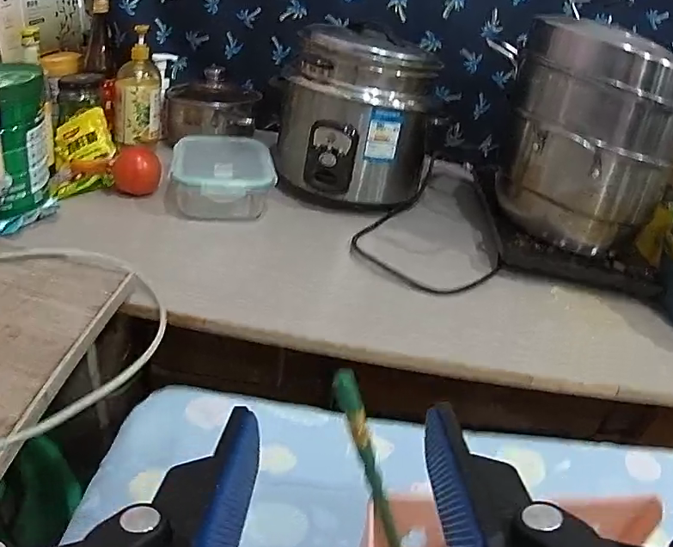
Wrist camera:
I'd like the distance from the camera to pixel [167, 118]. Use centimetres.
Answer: 90.4
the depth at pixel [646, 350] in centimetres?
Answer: 62.5
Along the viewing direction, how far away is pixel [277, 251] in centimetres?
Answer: 68.6
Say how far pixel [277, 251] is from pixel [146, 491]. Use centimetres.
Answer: 36.7
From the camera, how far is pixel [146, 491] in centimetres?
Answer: 39.6
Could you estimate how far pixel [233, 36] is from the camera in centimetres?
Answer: 99.0
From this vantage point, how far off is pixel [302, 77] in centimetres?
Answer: 74.5
